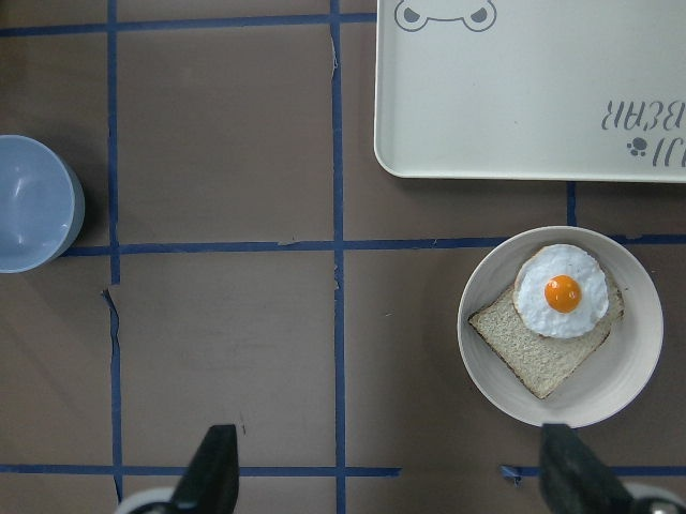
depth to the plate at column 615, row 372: 50.0 cm
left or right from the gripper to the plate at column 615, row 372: right
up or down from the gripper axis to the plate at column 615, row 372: down
